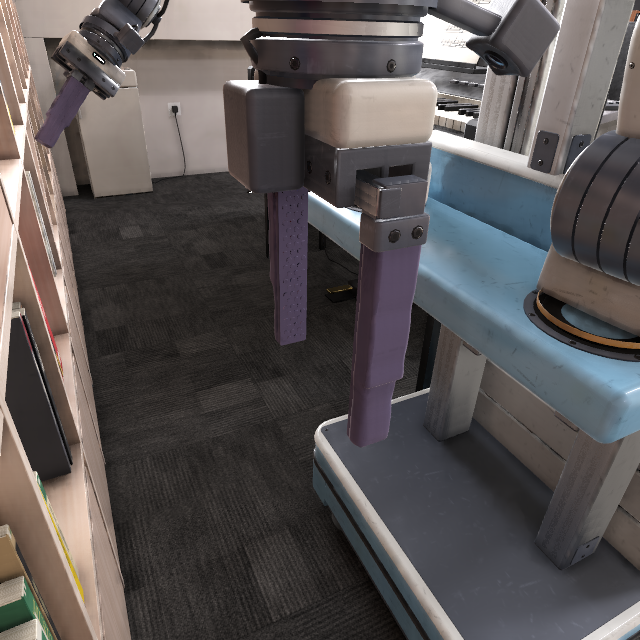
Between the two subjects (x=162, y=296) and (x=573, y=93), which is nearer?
(x=573, y=93)

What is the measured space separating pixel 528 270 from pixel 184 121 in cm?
323.0

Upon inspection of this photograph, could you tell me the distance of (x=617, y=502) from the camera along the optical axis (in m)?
0.72

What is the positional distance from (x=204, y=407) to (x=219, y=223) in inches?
58.57

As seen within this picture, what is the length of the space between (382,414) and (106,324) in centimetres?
171.9

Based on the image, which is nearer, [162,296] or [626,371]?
[626,371]

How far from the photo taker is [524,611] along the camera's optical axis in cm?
70.7

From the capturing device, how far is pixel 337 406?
1407 millimetres

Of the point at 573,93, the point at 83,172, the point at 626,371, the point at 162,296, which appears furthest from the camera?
the point at 83,172

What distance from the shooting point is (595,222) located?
370 mm

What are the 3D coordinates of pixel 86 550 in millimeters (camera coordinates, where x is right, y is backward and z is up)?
(-282, -596, -278)

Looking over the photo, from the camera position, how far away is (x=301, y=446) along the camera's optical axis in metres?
1.27

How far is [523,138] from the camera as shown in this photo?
2.163 ft

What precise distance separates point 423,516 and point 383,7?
824mm

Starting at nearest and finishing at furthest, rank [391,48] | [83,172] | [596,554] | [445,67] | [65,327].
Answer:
[391,48] < [596,554] < [65,327] < [445,67] < [83,172]

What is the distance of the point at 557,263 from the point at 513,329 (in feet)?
0.28

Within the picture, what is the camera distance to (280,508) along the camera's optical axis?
43.58 inches

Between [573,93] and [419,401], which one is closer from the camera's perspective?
[573,93]

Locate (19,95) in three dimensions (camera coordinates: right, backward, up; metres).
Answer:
(-0.807, -1.329, 0.603)

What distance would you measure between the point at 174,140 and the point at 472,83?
2599 mm

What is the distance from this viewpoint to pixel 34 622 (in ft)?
1.13

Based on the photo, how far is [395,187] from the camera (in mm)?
162

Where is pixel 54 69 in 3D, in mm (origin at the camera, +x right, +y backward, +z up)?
(-1526, -2843, 1440)
